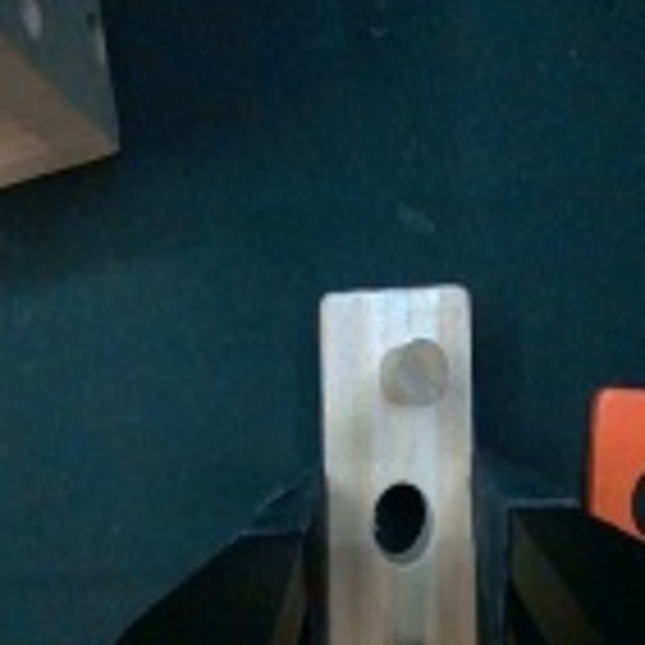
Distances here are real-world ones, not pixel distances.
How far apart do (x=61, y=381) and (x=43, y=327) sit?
1.1 centimetres

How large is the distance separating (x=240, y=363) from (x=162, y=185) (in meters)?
0.037

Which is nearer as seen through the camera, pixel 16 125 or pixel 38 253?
pixel 16 125

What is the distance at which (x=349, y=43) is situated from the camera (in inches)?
6.87

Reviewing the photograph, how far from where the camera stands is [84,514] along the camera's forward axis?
0.576 feet

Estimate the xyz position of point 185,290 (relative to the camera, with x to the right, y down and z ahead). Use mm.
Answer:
(-33, -5, 176)

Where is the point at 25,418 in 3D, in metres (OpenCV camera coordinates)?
(-0.072, 0.018, 0.178)

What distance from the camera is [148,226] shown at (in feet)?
0.584

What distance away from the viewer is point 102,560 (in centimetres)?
17.4

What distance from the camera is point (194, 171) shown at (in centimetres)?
17.7

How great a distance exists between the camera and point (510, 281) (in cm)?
16.8

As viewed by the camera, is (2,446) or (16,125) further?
(2,446)

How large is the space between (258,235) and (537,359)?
0.228 ft

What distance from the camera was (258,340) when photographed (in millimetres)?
174

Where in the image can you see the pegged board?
(400, 519)

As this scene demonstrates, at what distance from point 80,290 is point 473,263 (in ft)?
0.311

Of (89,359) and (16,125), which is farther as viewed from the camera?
(89,359)

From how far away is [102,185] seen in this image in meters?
0.179
